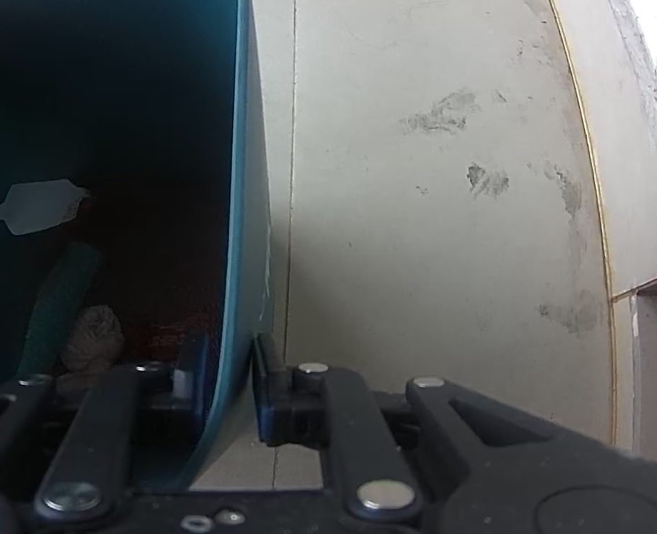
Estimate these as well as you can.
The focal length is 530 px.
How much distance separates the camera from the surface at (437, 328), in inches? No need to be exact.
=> 15 inches
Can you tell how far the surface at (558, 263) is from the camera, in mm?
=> 406 millimeters
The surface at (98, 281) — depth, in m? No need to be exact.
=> 0.37 meters
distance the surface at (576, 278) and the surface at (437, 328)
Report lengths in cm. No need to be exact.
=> 13 centimeters
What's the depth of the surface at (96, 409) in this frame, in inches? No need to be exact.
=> 3 inches
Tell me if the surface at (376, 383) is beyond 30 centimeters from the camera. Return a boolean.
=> true
